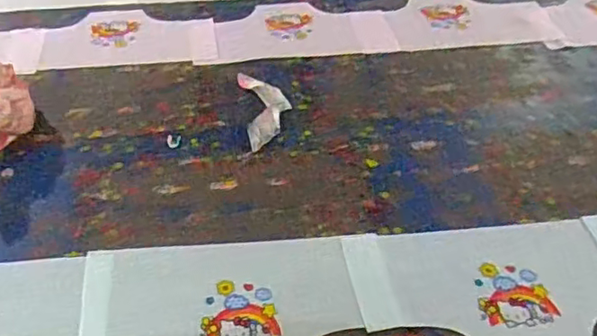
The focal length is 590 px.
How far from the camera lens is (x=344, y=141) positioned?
79.2 cm

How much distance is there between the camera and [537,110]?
2.822ft

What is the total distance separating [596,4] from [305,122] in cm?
60.5

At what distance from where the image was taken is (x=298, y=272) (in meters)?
0.63

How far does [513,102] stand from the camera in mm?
867

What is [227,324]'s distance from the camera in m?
0.58

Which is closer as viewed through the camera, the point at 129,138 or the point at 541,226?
the point at 541,226

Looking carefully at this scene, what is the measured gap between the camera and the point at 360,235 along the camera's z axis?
67.2cm

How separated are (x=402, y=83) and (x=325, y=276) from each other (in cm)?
37.1

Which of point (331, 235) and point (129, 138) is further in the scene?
point (129, 138)

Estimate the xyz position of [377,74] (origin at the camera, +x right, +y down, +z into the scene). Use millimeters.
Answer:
(113, -136, 901)

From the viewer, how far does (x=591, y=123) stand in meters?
0.84

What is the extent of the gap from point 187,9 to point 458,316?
2.299 ft

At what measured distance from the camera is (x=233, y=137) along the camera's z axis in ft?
2.55

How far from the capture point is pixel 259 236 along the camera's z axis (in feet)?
2.20

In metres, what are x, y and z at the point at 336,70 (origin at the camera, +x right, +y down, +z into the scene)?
(0.053, -0.142, 0.896)

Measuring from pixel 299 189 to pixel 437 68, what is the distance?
328mm

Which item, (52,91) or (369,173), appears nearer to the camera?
(369,173)

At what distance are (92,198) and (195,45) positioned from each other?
34.7 centimetres

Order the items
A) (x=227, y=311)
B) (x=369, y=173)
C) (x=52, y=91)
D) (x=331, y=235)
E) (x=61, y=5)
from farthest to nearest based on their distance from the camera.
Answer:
(x=61, y=5), (x=52, y=91), (x=369, y=173), (x=331, y=235), (x=227, y=311)

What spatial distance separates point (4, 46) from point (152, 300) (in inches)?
21.26

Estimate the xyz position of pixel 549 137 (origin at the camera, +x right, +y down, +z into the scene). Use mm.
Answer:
(329, -37, 823)

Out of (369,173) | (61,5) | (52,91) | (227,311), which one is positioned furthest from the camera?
(61,5)
